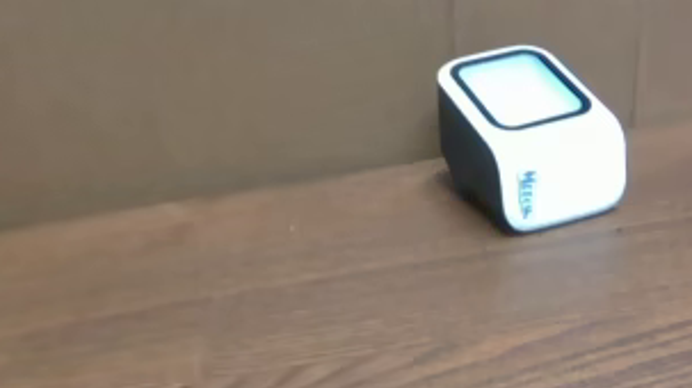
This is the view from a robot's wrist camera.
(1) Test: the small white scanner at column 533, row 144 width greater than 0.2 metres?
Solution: no
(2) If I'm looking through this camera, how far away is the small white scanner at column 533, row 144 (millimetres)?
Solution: 465
